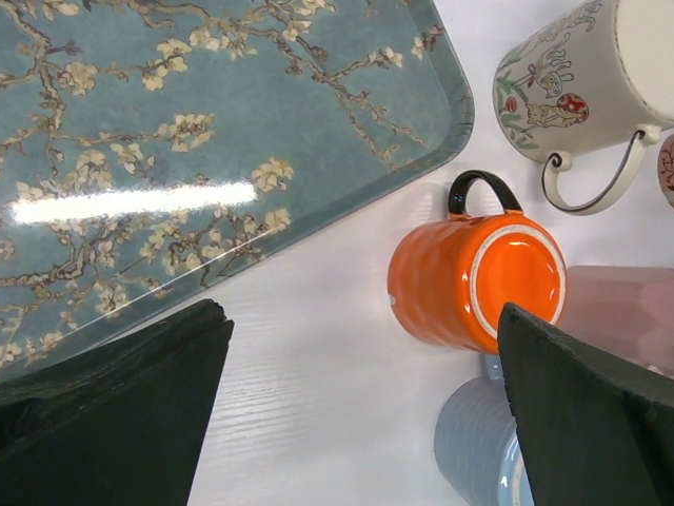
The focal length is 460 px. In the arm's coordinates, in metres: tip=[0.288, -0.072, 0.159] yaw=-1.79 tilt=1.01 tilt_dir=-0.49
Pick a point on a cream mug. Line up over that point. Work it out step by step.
Cream mug: at (606, 81)
Spot straight below the gripper: (276, 298)
Error right in the picture ≈ 0.179 m
Error up in the picture ≈ 0.132 m
Picture right, in the arm's axes = (cos(yaw), sin(yaw)) = (cos(-1.79), sin(-1.79)) = (-0.217, -0.976)
Picture up, in the arm's axes = (-sin(yaw), cos(yaw)) = (0.976, -0.217)
Move = error right · picture right + error up · picture up = 0.179 · (-0.217, -0.976) + 0.132 · (0.976, -0.217) = (0.090, -0.203) m
Target = tip + move = (0.288, -0.072) + (0.090, -0.203) = (0.378, -0.275) m
Length of the move = √(0.090² + (-0.203)²) = 0.222 m
Already lined up (within 0.02 m)? 0.222 ≥ 0.02, so no
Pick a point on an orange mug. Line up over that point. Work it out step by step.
Orange mug: at (472, 264)
Spot straight below the gripper: (276, 298)
Error right in the picture ≈ 0.091 m
Error up in the picture ≈ 0.019 m
Picture right, in the arm's axes = (cos(yaw), sin(yaw)) = (cos(-1.79), sin(-1.79)) = (-0.217, -0.976)
Picture up, in the arm's axes = (-sin(yaw), cos(yaw)) = (0.976, -0.217)
Move = error right · picture right + error up · picture up = 0.091 · (-0.217, -0.976) + 0.019 · (0.976, -0.217) = (-0.001, -0.093) m
Target = tip + move = (0.288, -0.072) + (-0.001, -0.093) = (0.287, -0.165) m
Length of the move = √((-0.001)² + (-0.093)²) = 0.093 m
Already lined up (within 0.02 m)? 0.093 ≥ 0.02, so no
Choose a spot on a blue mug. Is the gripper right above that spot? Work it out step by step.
Blue mug: at (475, 434)
Spot straight below the gripper: (276, 298)
Error right in the picture ≈ 0.120 m
Error up in the picture ≈ -0.087 m
Picture right, in the arm's axes = (cos(yaw), sin(yaw)) = (cos(-1.79), sin(-1.79)) = (-0.217, -0.976)
Picture up, in the arm's axes = (-sin(yaw), cos(yaw)) = (0.976, -0.217)
Move = error right · picture right + error up · picture up = 0.120 · (-0.217, -0.976) + (-0.087) · (0.976, -0.217) = (-0.111, -0.098) m
Target = tip + move = (0.288, -0.072) + (-0.111, -0.098) = (0.177, -0.170) m
Length of the move = √((-0.111)² + (-0.098)²) = 0.148 m
Lined up (within 0.02 m)? 0.148 ≥ 0.02, so no
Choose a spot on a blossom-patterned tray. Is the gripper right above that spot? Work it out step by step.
Blossom-patterned tray: at (159, 132)
Spot straight below the gripper: (276, 298)
Error right in the picture ≈ -0.070 m
Error up in the picture ≈ 0.095 m
Picture right, in the arm's axes = (cos(yaw), sin(yaw)) = (cos(-1.79), sin(-1.79)) = (-0.217, -0.976)
Picture up, in the arm's axes = (-sin(yaw), cos(yaw)) = (0.976, -0.217)
Move = error right · picture right + error up · picture up = -0.070 · (-0.217, -0.976) + 0.095 · (0.976, -0.217) = (0.108, 0.048) m
Target = tip + move = (0.288, -0.072) + (0.108, 0.048) = (0.396, -0.024) m
Length of the move = √(0.108² + 0.048²) = 0.118 m
Lined up (within 0.02 m)? 0.118 ≥ 0.02, so no
